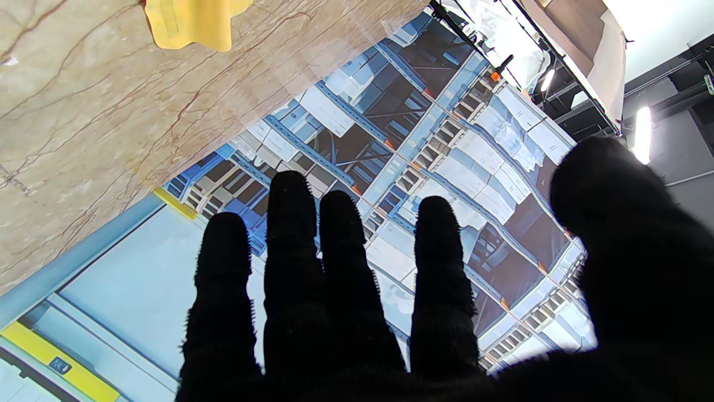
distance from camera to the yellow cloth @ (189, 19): 9in
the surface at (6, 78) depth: 6in
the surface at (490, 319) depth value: 22in
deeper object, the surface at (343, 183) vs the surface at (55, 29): the surface at (343, 183)
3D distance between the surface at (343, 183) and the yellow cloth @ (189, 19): 14in
